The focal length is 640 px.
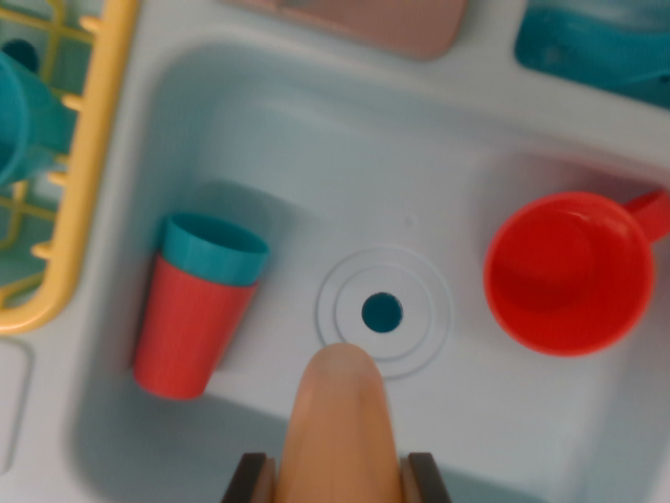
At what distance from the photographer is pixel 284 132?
0.269 meters

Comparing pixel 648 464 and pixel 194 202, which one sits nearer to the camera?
pixel 648 464

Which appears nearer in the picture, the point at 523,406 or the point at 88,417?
the point at 88,417

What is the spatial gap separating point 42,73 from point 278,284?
0.131 metres

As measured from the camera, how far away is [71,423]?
0.231m

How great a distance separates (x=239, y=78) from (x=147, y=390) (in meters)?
0.127

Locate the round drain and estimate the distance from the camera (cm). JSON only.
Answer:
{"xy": [382, 312], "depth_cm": 28.0}

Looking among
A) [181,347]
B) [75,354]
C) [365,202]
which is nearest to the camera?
[75,354]

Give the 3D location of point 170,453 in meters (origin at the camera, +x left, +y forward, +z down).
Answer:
(0.071, 0.271, 0.082)

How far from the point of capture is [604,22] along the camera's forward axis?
0.763ft

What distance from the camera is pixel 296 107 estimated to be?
0.266 meters

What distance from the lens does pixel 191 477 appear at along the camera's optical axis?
0.863 ft

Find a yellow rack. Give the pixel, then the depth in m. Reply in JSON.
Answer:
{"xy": [89, 168], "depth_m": 0.208}

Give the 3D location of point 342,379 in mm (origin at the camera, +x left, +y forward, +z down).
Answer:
(-1, 154, 29)

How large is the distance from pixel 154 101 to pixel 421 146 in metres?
0.109

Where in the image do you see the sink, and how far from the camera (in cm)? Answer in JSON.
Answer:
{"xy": [314, 157], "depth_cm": 27.0}

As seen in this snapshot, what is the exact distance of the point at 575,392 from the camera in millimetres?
276

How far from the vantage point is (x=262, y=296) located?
0.280 meters

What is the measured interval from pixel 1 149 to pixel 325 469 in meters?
0.215

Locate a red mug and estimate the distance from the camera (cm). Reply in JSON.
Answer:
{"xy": [567, 272], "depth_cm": 26.5}

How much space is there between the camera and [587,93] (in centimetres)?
20.2
